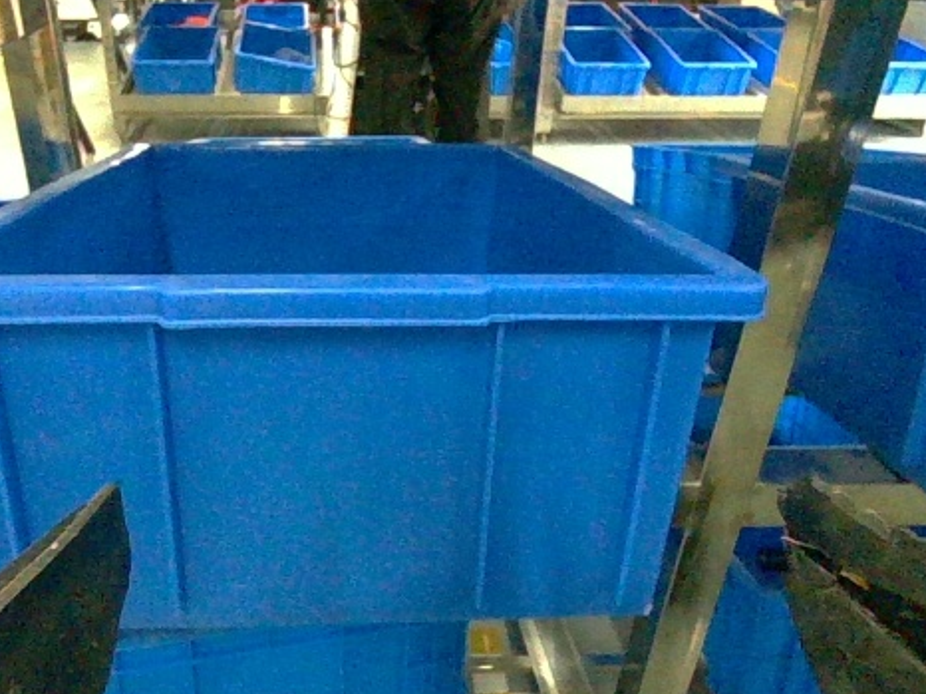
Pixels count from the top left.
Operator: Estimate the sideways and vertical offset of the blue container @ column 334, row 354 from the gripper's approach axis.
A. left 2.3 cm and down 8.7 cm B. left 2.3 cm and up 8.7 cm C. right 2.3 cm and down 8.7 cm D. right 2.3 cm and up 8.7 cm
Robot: A
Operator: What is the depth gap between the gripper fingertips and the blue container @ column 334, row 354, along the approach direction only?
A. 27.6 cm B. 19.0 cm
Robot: B
